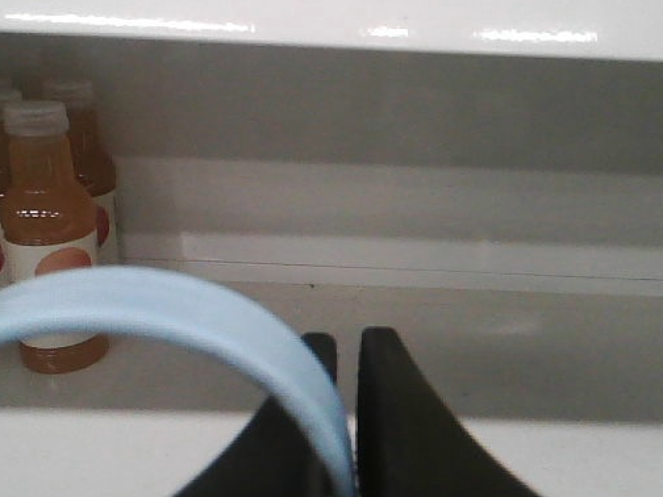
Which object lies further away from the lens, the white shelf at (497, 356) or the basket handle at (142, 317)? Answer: the white shelf
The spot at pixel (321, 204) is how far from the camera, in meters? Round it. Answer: approximately 0.62 meters
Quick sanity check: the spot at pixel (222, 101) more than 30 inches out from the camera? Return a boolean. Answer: false
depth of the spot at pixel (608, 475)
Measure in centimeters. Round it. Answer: approximately 43 centimeters
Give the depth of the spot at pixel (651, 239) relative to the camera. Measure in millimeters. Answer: approximately 634 millimeters
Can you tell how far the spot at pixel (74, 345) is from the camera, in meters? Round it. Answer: approximately 0.51 meters
